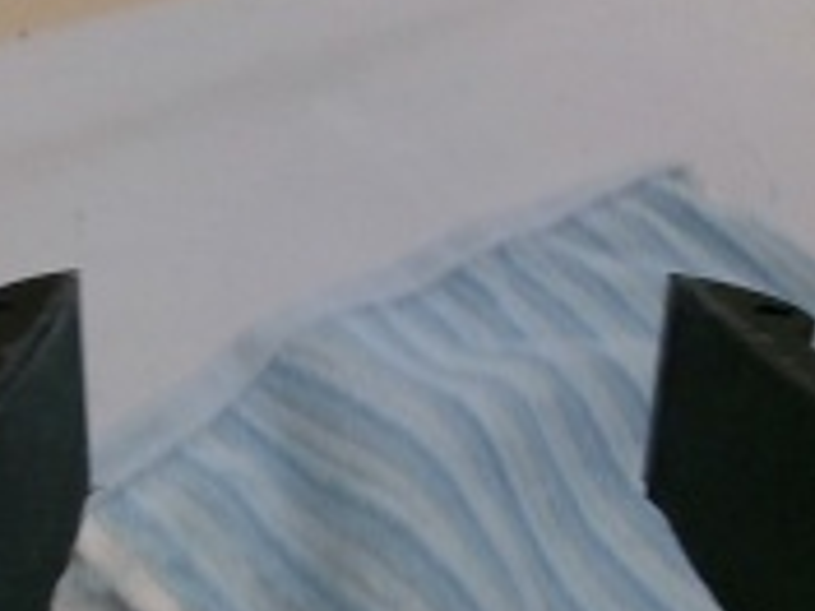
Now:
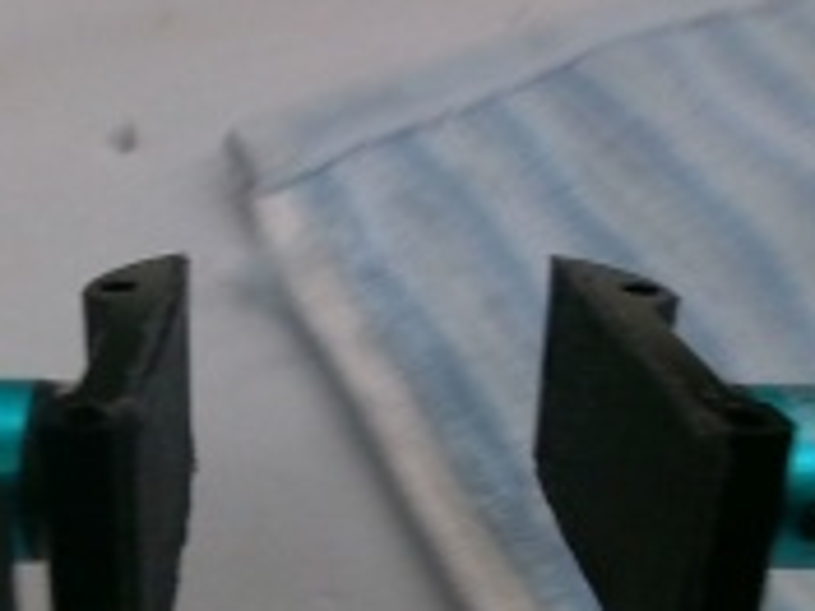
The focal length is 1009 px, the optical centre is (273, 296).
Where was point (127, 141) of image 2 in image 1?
out of view
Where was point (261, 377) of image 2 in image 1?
out of view
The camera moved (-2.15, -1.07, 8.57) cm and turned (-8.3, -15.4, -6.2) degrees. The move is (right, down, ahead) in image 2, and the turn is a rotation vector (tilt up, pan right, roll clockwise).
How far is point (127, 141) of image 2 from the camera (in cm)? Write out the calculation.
Same point in image 1: out of view, so can't triangulate
Estimated depth ~ 18.2 cm
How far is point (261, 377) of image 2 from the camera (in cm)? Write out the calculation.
Same point in image 1: out of view, so can't triangulate
Estimated depth ~ 15.4 cm
